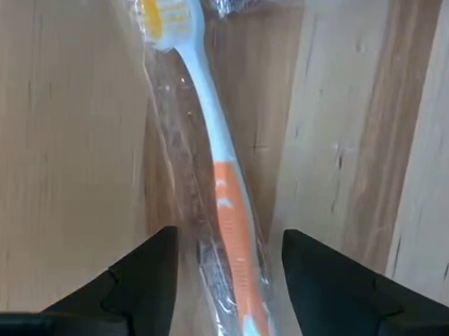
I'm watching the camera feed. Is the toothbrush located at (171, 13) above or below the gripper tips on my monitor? Above.
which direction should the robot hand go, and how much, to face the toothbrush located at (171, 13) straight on Left by 0.7 in and up by 2.7 in.
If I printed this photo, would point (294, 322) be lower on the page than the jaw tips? Yes.
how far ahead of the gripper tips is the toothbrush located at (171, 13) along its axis About 0.6 in.
